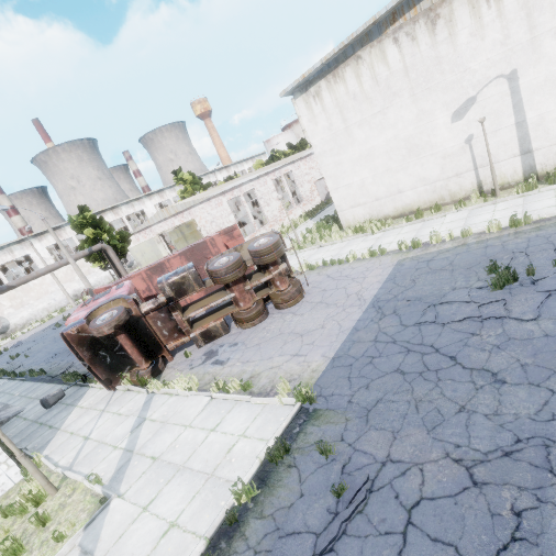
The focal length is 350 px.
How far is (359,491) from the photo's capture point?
5.13m

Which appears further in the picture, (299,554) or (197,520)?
(197,520)

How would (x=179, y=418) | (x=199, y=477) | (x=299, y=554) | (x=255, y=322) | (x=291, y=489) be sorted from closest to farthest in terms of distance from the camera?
(x=299, y=554), (x=291, y=489), (x=199, y=477), (x=179, y=418), (x=255, y=322)

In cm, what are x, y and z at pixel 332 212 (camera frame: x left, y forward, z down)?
(-461, 2928, -538)

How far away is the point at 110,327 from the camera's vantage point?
38.6 feet

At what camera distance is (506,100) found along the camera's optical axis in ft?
46.0

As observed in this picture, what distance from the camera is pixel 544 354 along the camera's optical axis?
5936mm

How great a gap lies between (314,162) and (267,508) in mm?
36250

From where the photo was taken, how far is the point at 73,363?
1973cm

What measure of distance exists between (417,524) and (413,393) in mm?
2502

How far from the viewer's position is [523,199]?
13.3 m

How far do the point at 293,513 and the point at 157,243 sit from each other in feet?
101

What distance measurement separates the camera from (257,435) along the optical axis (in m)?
7.41

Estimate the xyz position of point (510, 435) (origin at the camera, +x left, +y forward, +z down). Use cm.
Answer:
(-343, 485, 233)

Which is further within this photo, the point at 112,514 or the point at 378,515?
the point at 112,514

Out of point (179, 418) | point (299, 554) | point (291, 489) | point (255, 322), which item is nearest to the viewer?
point (299, 554)

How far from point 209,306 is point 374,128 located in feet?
38.9

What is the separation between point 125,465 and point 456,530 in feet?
24.7

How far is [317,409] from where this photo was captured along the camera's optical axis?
289 inches

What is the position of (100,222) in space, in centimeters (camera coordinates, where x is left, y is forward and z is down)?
(1728, 3620, -535)

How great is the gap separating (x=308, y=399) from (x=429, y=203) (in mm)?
13782

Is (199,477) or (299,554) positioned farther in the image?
(199,477)

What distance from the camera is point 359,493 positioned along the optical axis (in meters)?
5.10
